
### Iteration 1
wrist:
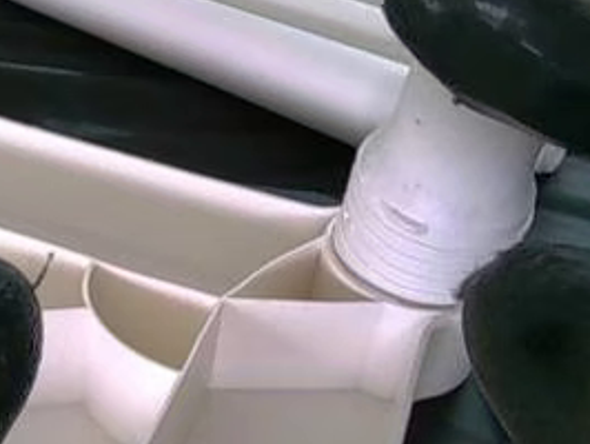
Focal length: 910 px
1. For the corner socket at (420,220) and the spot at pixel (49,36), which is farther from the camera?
The spot at pixel (49,36).
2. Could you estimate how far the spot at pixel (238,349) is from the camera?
22.4cm.

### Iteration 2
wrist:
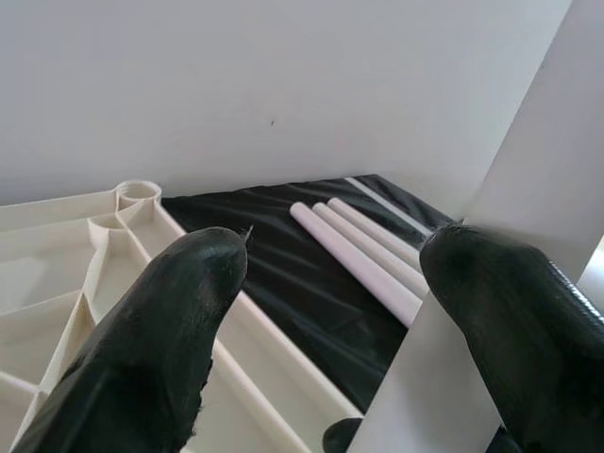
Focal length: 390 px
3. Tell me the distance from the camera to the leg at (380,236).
55.9cm.
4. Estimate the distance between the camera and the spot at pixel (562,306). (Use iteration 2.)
6.1cm.
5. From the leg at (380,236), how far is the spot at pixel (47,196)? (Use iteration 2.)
42.9cm.
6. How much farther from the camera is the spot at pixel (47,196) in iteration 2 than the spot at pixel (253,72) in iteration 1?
6.8cm.
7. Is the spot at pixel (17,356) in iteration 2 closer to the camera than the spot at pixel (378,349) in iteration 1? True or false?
False.
